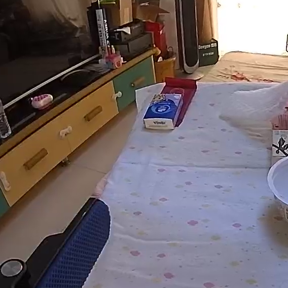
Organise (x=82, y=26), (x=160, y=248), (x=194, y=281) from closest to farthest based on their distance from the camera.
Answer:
(x=194, y=281)
(x=160, y=248)
(x=82, y=26)

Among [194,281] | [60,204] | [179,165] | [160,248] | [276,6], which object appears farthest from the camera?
[276,6]

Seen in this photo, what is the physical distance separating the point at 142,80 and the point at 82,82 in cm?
56.0

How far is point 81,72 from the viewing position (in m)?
2.009

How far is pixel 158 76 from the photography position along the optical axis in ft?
8.154

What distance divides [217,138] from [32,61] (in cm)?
158.9

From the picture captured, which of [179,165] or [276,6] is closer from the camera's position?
[179,165]

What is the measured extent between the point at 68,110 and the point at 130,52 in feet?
2.393

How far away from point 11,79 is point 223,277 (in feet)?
5.580

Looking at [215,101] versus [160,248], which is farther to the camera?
[215,101]

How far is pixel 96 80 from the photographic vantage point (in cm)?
185.0

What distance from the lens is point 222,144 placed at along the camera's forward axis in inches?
18.60

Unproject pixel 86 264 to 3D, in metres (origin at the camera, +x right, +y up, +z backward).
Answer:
(-0.021, -0.040, -0.098)

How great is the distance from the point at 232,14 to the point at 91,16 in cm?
148.1

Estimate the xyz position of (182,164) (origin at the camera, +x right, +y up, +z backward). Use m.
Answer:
(0.055, -0.029, -0.447)

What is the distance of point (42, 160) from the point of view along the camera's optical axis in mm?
1582

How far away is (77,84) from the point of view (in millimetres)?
1825

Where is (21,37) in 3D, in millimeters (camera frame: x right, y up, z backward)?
(-755, 585, -1661)

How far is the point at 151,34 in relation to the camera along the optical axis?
92.47 inches

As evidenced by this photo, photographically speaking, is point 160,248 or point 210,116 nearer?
point 160,248

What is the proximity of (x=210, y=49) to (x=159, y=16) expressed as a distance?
606 millimetres

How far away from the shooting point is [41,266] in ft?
0.263

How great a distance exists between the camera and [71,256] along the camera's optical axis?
3.55 inches
